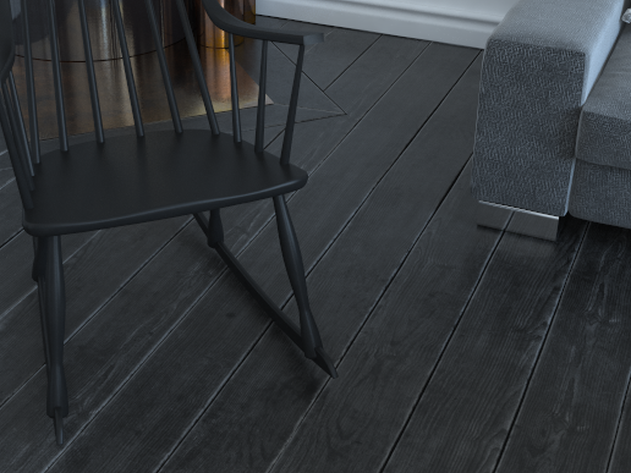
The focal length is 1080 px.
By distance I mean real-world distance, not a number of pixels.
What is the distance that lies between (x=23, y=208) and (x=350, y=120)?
1392 mm

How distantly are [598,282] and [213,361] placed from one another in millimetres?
867

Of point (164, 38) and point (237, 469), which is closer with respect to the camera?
point (237, 469)

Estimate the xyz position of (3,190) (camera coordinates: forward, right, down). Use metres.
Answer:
(2.68, -0.79, -0.12)

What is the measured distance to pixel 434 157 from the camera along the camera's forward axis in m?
2.88

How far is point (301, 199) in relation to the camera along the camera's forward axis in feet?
8.77

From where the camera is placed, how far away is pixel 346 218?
2.60 metres

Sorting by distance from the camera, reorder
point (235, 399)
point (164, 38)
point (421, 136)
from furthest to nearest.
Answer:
point (164, 38)
point (421, 136)
point (235, 399)

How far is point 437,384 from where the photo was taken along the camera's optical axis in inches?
81.7

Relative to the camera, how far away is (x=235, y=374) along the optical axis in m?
2.08

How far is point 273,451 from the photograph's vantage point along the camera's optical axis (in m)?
1.91

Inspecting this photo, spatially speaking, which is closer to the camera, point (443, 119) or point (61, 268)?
point (61, 268)

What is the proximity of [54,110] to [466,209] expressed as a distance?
4.09ft

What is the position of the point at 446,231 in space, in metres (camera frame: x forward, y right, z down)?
(2.55, 0.31, -0.01)

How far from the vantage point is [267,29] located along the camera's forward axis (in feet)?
6.55

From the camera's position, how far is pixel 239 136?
215cm

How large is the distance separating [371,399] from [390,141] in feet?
3.57

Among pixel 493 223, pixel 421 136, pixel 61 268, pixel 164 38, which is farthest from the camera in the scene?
pixel 164 38

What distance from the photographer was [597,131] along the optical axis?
230 centimetres

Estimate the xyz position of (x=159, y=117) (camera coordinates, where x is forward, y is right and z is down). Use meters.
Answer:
(3.05, -0.45, -0.34)

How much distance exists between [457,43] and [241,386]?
188 cm

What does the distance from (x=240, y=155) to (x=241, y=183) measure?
0.16m
